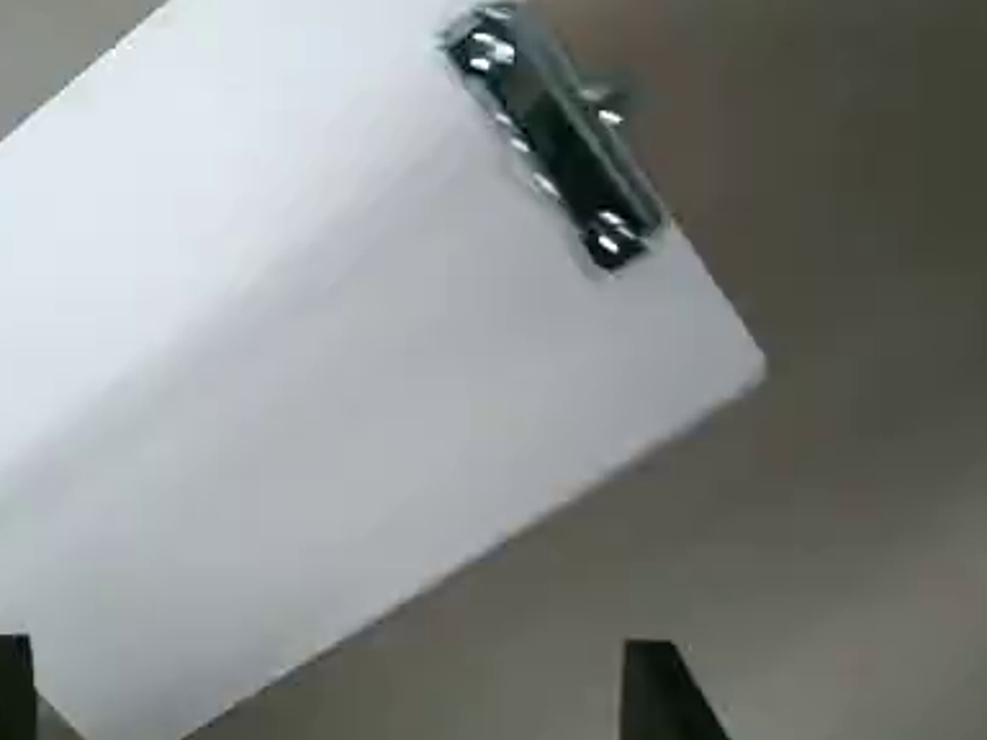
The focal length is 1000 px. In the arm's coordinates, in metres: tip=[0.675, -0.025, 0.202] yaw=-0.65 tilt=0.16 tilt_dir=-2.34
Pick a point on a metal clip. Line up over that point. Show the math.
Metal clip: at (564, 122)
Going straight down, the gripper lands at: (384, 310)
Offset right in the image: about 0.060 m
Offset up in the image: about 0.065 m
Image right, in the arm's axes = (cos(yaw), sin(yaw)) = (cos(-0.65), sin(-0.65)) = (0.796, -0.605)
Image up, in the arm's axes = (-sin(yaw), cos(yaw)) = (0.605, 0.796)
Move = offset right * image right + offset up * image up = 0.060 * (0.796, -0.605) + 0.065 * (0.605, 0.796) = (0.087, 0.015) m
Goal = tip + move = (0.675, -0.025) + (0.087, 0.015) = (0.762, -0.010) m
Length of the move = sqrt(0.087^2 + 0.015^2) = 0.088 m
Lined up before the move (within 0.02 m)? 0.088 >= 0.02, so no
